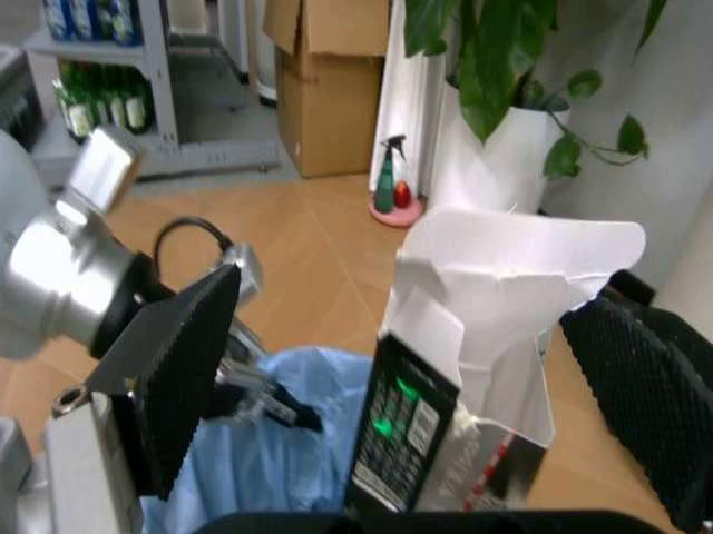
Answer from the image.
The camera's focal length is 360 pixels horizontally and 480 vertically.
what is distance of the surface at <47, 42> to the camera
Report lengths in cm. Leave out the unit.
118.7
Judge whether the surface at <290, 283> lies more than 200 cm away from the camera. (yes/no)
No
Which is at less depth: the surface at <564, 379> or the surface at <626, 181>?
surface at <564, 379>
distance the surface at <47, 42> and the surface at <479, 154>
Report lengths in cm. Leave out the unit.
143.1
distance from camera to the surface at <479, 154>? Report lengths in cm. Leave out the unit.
103.7
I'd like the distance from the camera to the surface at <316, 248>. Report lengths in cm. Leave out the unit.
122.6
